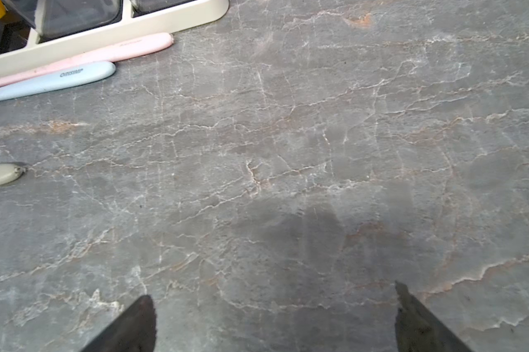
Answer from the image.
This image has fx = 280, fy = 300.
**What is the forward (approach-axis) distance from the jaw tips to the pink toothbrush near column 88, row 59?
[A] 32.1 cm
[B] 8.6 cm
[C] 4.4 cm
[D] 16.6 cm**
D

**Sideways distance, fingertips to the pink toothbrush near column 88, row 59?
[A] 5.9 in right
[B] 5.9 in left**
B

